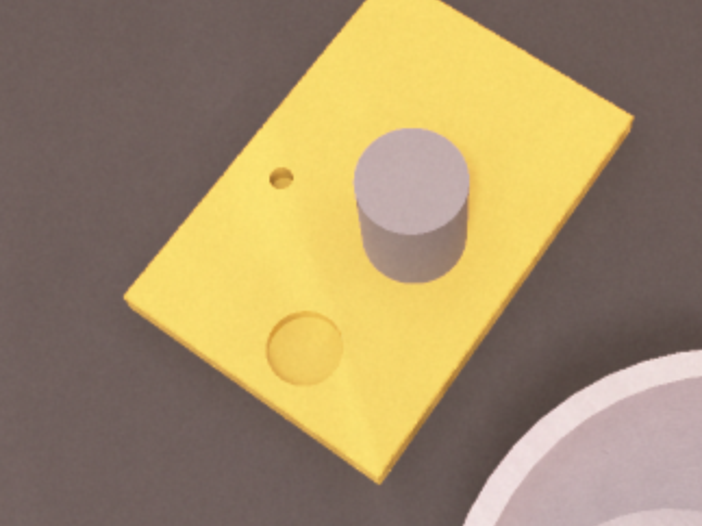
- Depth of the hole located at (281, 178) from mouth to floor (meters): 0.007
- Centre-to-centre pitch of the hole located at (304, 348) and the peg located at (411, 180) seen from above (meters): 0.037
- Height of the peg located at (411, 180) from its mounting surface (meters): 0.032
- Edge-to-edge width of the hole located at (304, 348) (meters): 0.017
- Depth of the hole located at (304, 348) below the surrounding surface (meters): 0.005
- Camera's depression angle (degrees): 70
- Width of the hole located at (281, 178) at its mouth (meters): 0.006
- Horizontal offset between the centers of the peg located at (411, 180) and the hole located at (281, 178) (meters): 0.035
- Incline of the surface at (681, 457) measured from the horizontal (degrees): 82
